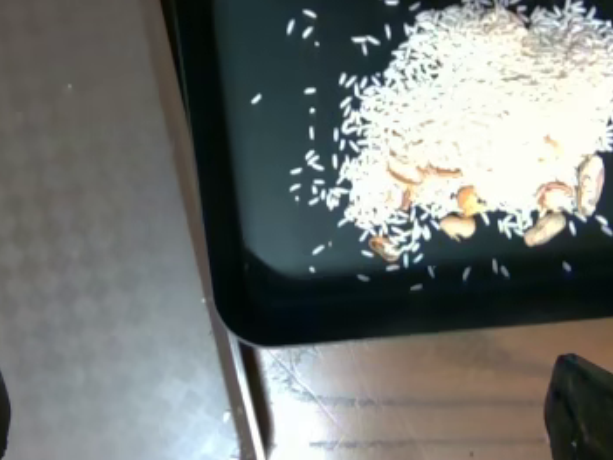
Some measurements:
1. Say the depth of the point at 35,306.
The depth is 29.6 centimeters.
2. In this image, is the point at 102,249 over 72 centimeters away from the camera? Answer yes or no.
No.
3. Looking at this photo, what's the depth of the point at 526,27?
Around 26.7 centimeters.
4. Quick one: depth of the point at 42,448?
30.7 centimeters or so.
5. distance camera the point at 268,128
27.9 centimeters from the camera.
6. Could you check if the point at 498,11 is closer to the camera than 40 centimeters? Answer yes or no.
Yes.
